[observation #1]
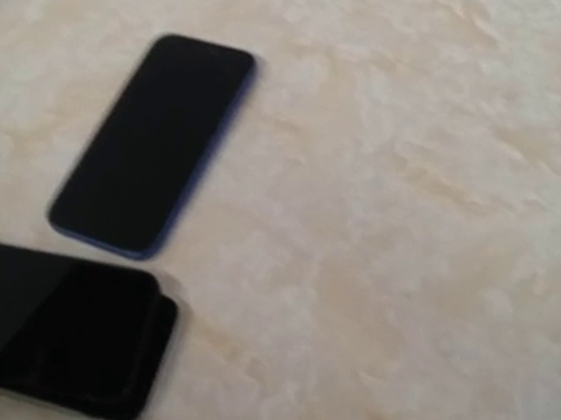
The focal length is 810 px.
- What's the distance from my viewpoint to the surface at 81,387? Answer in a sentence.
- It's roughly 37.5 cm from the lens.
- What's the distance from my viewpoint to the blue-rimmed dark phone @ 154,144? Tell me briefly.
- About 45.2 cm from the camera.
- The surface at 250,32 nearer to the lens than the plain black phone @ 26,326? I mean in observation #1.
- No.
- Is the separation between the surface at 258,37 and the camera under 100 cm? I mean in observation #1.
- Yes.
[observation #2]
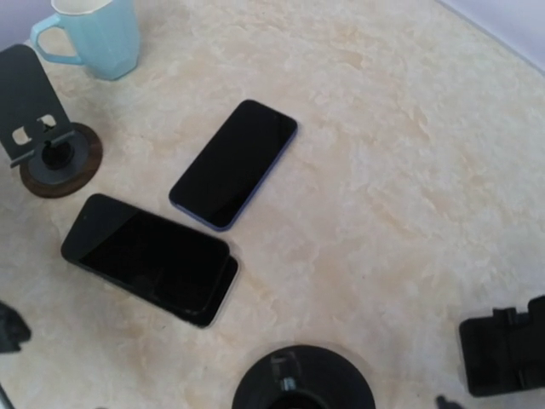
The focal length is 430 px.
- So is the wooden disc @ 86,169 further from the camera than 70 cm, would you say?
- No.
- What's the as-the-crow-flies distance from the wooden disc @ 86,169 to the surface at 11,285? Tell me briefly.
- roughly 13.8 cm
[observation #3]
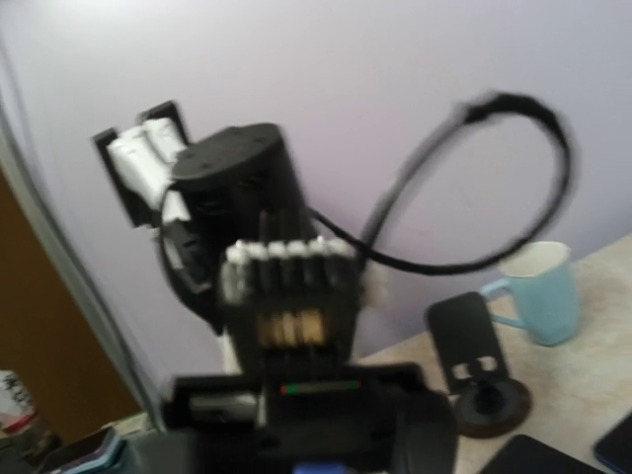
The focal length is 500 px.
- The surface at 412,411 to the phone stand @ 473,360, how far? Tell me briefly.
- Best guess: 37.0 cm.
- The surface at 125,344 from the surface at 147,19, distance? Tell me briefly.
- About 47.8 cm apart.
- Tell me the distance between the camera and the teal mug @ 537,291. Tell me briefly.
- Looks like 54.4 cm.
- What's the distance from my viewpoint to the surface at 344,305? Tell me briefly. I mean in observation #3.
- 13.1 cm.
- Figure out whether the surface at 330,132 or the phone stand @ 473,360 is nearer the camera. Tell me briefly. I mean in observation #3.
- The phone stand @ 473,360, it seems.
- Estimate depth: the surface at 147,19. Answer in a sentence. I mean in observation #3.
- I'd say 64.1 cm.
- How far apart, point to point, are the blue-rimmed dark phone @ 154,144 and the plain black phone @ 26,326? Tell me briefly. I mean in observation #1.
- Roughly 12.6 cm.
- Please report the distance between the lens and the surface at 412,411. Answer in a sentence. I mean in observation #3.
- The depth is 16.5 cm.
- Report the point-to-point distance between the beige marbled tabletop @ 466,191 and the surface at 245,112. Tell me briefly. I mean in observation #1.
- Looks like 13.5 cm.
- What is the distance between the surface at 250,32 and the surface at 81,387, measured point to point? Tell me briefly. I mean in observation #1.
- Just about 24.7 cm.
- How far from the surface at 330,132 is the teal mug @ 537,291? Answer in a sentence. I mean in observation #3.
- I'd say 34.9 cm.
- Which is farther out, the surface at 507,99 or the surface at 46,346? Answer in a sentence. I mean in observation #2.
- The surface at 507,99 is farther.
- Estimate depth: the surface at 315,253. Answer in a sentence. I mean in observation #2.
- The depth is 39.9 cm.
